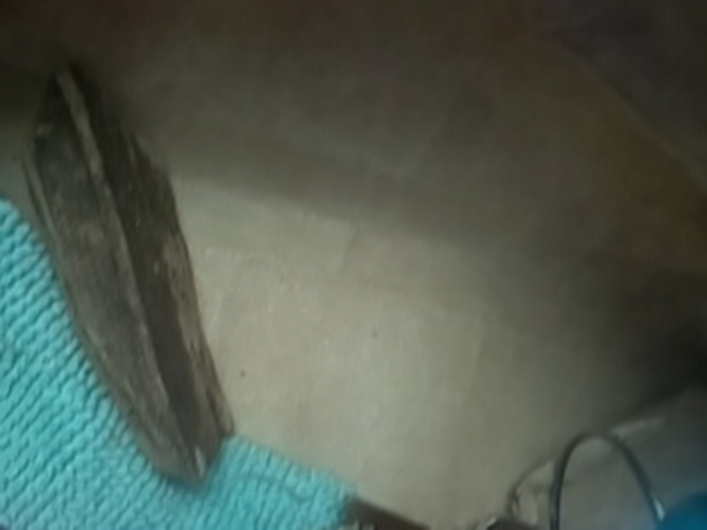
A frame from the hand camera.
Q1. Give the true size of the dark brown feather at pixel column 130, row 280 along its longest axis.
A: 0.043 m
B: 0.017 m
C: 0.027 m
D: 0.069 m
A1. D

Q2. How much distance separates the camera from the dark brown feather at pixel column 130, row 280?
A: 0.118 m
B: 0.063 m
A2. A

